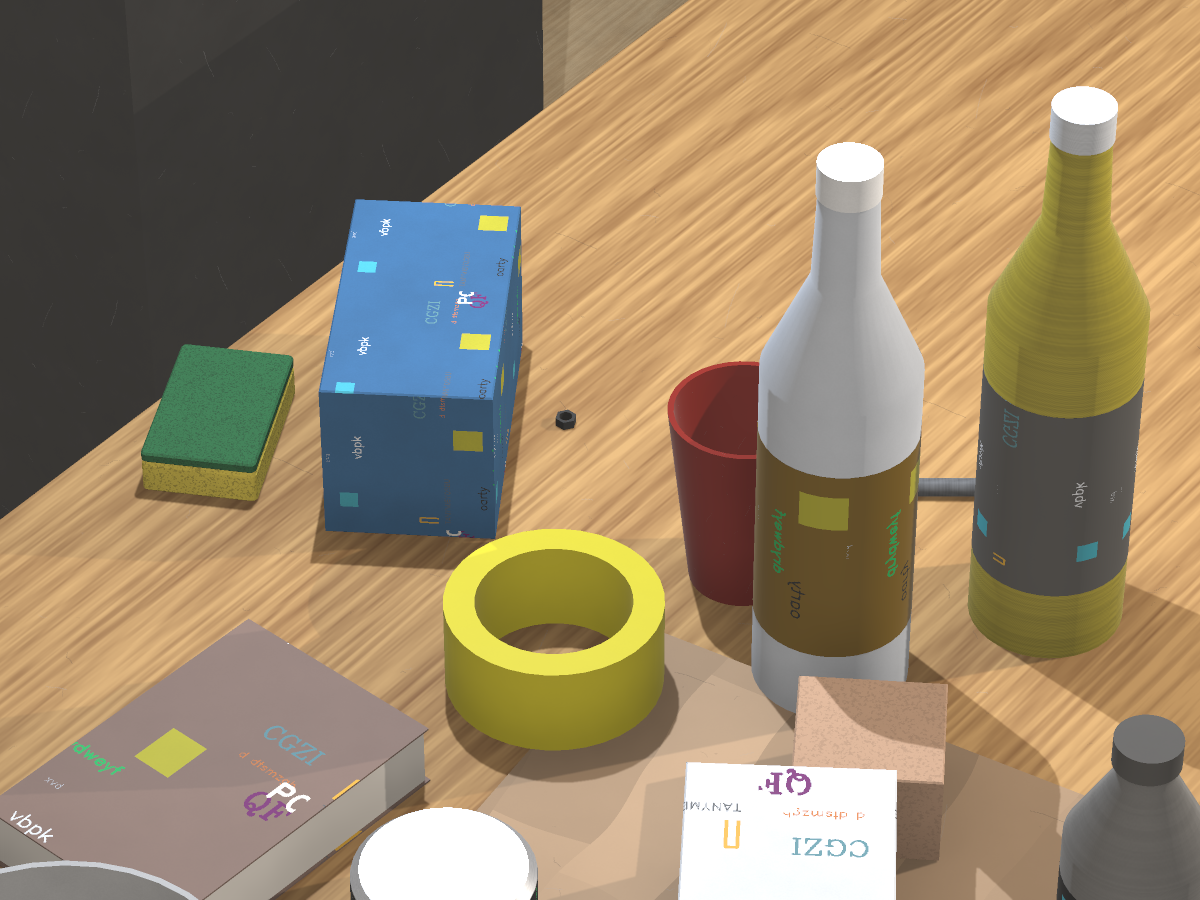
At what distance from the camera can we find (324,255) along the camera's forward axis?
11.590 feet

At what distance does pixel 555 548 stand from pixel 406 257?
19.8 centimetres

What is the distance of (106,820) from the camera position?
2.146 m

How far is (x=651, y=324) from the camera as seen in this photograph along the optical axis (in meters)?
2.485

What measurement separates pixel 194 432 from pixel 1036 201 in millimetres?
501

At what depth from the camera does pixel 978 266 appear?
2.524 m

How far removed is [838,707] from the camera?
2.180 meters

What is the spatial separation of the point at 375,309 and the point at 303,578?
140mm

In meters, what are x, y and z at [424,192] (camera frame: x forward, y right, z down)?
(3.613, -0.135, -0.198)

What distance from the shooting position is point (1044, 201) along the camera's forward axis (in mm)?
2151

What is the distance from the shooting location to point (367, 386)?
90.55 inches

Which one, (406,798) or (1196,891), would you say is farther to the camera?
(406,798)

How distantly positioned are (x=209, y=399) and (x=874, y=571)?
394mm

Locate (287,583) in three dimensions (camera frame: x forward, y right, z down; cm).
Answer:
(232.5, -15.5, 6.6)

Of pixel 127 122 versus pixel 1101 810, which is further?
pixel 127 122

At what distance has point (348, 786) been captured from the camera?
216.4cm
